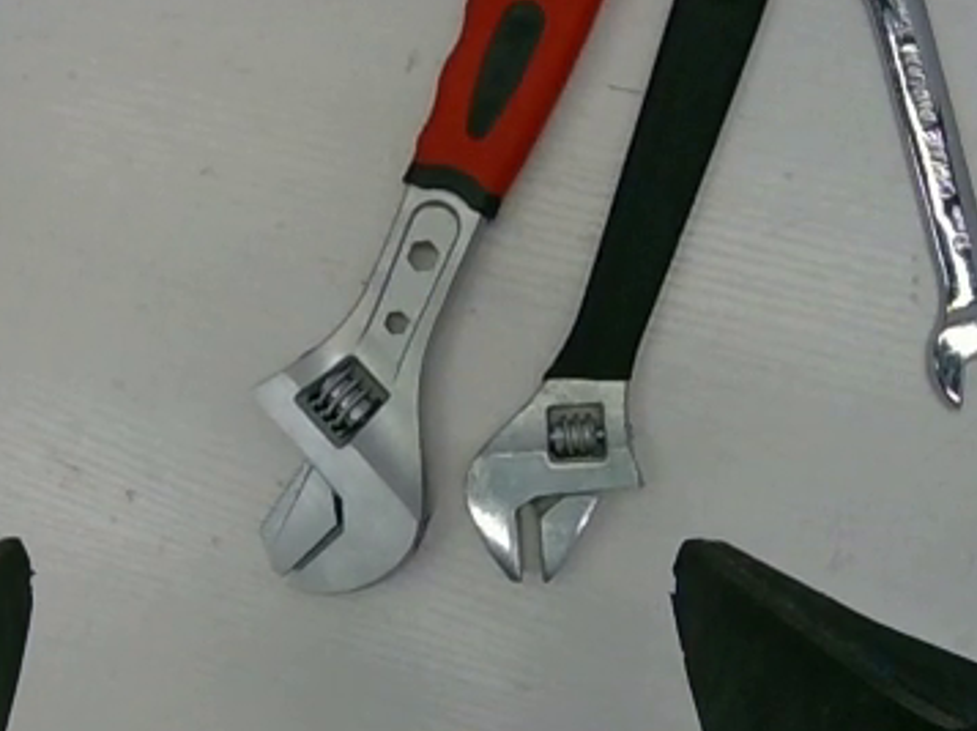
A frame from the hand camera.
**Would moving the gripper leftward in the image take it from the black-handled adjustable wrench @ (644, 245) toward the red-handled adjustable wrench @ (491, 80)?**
yes

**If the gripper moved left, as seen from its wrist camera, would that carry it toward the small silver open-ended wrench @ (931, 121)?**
no

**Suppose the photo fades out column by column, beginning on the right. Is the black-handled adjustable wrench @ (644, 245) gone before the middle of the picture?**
yes

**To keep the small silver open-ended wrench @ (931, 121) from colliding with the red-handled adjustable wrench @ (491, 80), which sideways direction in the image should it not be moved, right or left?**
left

